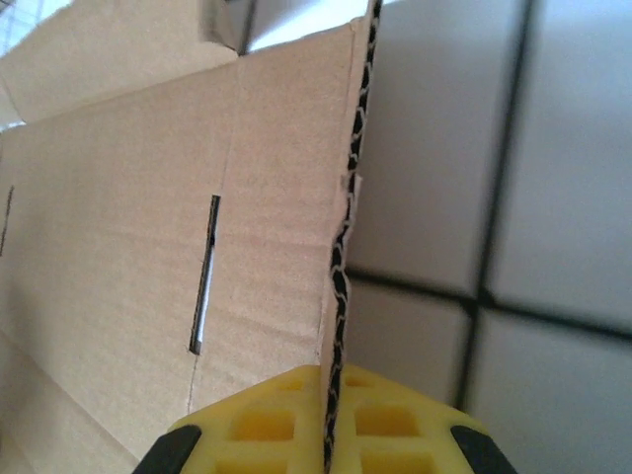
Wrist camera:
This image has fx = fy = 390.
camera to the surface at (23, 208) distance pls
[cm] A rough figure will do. About 28 centimeters.
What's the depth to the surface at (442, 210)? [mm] It's 92 millimeters away.
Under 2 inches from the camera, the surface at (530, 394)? No
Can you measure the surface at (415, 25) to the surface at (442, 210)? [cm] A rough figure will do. Estimated: 5 centimeters.
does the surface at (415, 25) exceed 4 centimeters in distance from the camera Yes
